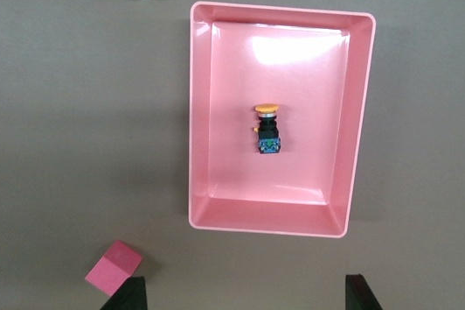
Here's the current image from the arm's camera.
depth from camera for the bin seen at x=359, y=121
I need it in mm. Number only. 473
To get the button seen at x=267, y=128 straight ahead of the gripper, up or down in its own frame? up
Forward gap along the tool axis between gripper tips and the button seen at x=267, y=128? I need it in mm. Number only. 388
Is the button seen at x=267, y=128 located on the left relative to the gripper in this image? no
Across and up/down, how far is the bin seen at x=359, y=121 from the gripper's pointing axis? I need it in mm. 141 right, 73 up
